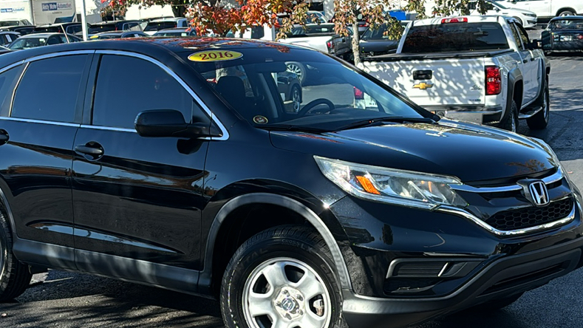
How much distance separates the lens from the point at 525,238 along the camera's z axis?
4796mm

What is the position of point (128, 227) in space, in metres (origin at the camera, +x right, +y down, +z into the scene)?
(-0.95, 0.37, 5.52)

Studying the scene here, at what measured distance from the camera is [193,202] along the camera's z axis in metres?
5.18

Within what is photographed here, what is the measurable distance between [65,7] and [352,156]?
4873 cm

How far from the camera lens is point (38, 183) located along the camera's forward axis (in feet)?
19.7

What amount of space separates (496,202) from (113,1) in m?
7.59

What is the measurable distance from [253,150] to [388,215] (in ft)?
2.81

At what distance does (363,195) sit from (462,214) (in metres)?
0.49

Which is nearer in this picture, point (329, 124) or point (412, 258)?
point (412, 258)

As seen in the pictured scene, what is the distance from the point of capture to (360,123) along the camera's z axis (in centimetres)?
549

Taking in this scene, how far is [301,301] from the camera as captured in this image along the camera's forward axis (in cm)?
486

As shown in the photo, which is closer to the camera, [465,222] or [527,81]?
[465,222]

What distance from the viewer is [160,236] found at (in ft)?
17.6

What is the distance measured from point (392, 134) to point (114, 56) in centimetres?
189

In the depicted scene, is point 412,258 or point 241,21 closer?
point 412,258

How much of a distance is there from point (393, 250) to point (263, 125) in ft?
3.67

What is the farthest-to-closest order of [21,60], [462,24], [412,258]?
[462,24]
[21,60]
[412,258]

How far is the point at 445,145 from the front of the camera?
504 cm

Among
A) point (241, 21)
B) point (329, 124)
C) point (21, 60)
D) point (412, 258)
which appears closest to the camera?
point (412, 258)

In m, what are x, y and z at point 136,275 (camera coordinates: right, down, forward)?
(-0.91, 0.65, 5.55)

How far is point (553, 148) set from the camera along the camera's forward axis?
13.3 m

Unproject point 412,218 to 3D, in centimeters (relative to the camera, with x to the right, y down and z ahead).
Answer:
(59, 26, 458)

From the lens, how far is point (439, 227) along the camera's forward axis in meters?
4.57
